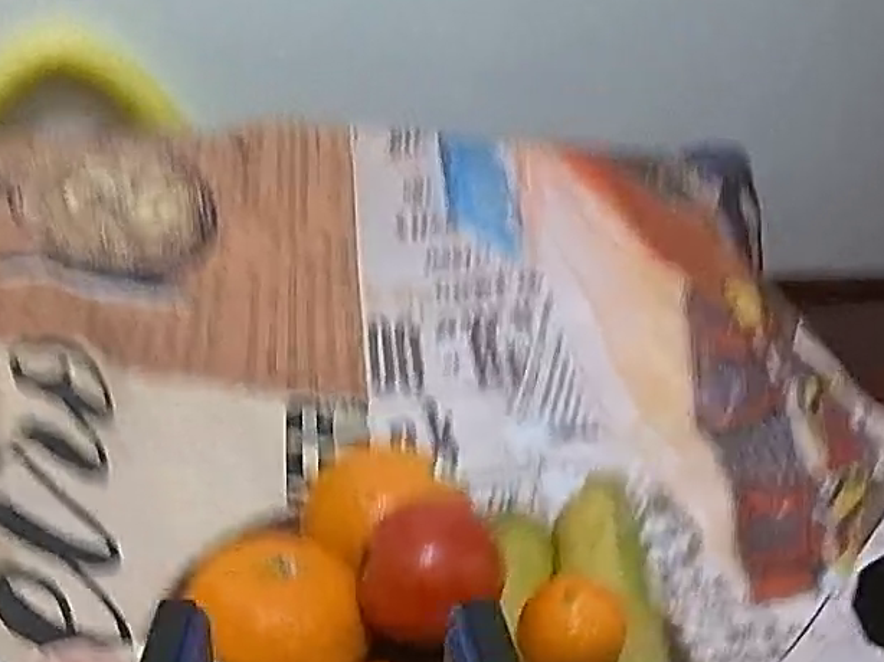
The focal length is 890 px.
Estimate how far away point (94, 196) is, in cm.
51.8
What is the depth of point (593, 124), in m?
1.443
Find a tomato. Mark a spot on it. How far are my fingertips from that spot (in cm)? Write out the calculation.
Where the fingertips would meet: at (334, 630), depth ~ 13.1 cm
Tomato: at (432, 560), depth ~ 26.2 cm
Ahead = object depth - fingertip depth = 26.2 - 13.1 = 13.1 cm
Right of the fingertips ~ 2.9 cm
Down from the fingertips ~ 1.4 cm
Total distance = sqrt(ahead**2 + right**2 + down**2) = sqrt(13.1**2 + 2.9**2 + 1.4**2) = 13.5 cm
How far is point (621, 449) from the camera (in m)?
0.413
